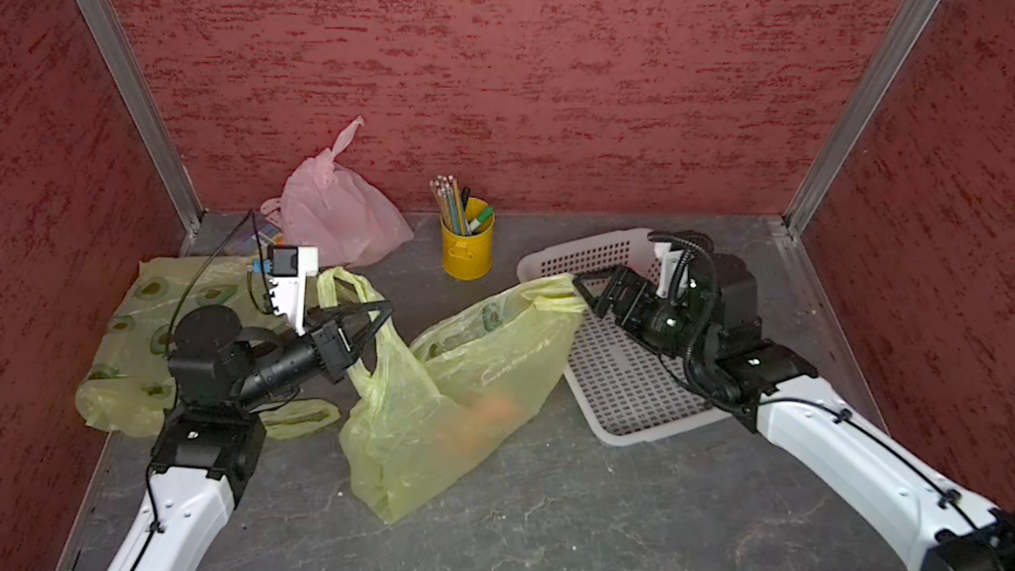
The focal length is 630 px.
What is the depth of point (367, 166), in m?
1.18
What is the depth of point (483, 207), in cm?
109.4
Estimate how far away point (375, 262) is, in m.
1.14
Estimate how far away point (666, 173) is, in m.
1.18
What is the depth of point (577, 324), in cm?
85.7
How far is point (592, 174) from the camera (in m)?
1.18
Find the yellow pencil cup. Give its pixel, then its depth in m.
(462, 255), 1.078 m
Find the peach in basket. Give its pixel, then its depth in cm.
(460, 434), 77.1 cm
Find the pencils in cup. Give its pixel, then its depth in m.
(460, 210), 1.058 m
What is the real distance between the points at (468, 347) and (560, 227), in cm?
49.4
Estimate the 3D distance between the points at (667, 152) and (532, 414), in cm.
55.8
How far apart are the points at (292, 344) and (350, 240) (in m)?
0.41
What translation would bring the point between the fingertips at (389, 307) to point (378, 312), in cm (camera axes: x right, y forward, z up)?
-1.1, -0.6, -0.5
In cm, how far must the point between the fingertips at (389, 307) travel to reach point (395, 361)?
6.2
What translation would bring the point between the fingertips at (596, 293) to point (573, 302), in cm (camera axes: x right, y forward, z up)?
-3.9, -5.5, -1.0
